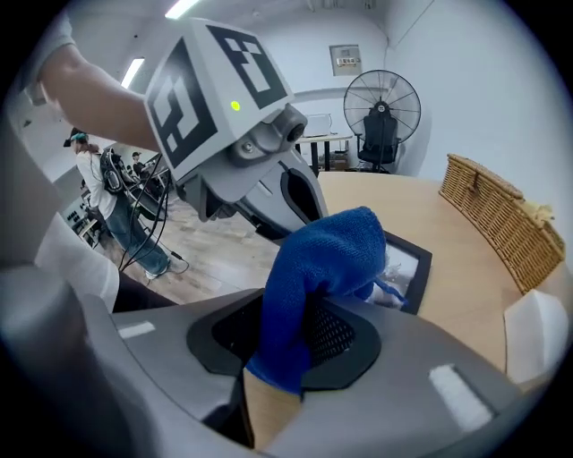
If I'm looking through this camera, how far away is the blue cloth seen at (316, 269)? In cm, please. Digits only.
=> 8
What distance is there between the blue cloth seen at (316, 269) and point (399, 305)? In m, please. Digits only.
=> 0.11
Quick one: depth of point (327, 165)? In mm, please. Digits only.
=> 1860
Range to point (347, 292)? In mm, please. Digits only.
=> 85
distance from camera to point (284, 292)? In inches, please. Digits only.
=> 3
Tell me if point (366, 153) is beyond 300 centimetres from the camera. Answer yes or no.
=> No.
